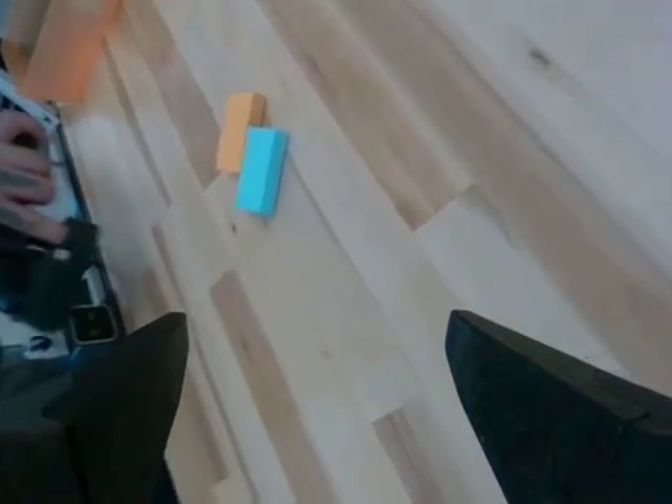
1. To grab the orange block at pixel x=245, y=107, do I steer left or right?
Left for the orange block at pixel x=245, y=107.
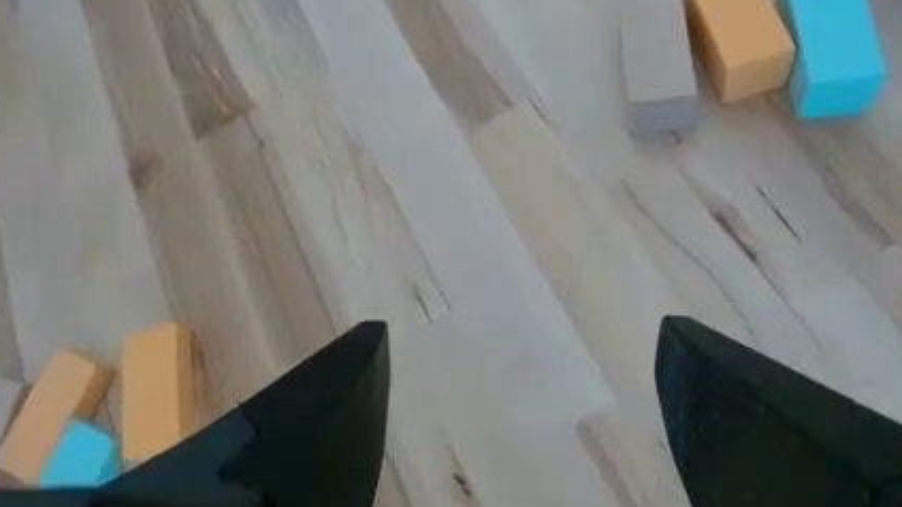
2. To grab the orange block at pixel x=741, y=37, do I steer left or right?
Right for the orange block at pixel x=741, y=37.
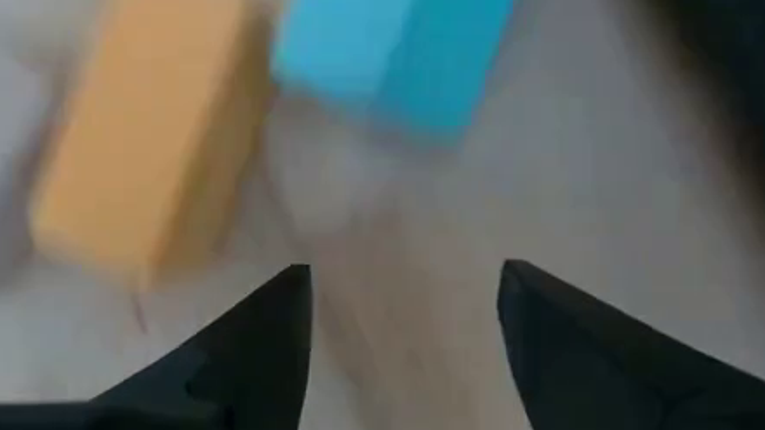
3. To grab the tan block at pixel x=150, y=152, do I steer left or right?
Left for the tan block at pixel x=150, y=152.
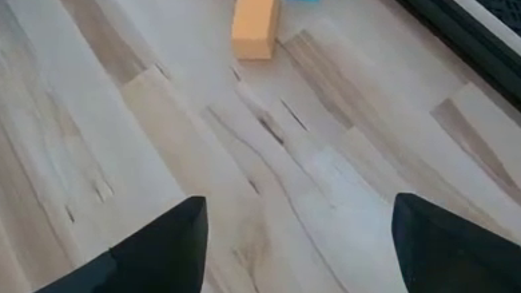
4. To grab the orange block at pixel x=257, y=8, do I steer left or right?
Left for the orange block at pixel x=257, y=8.
